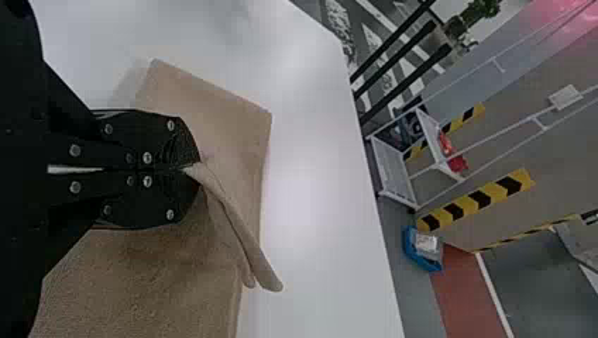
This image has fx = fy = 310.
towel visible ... Y
